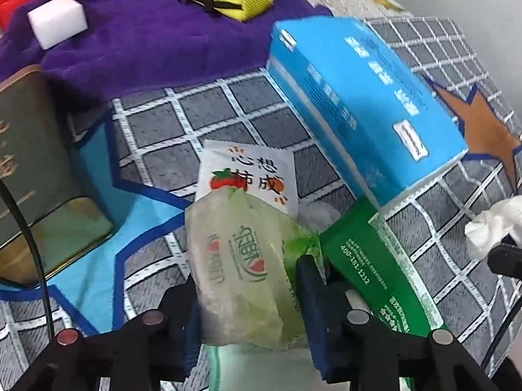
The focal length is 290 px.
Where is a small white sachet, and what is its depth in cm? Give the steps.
Pixel: (249, 176)
Edges: (199, 169), (296, 184)
Apparent span = sqrt((296 - 199)^2 + (184 - 169)^2) = 98 px
Real span ≈ 6.5 cm
Depth = focal length * real span / apparent span = 290 * 6.5 / 98 = 19.2 cm
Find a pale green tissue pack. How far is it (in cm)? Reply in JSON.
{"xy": [242, 268], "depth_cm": 10.6}
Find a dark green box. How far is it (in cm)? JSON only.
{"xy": [19, 174], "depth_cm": 10.8}
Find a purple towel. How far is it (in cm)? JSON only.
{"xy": [146, 37], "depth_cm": 23.8}
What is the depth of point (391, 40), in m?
0.298
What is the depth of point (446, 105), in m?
0.272
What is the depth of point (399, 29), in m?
0.307
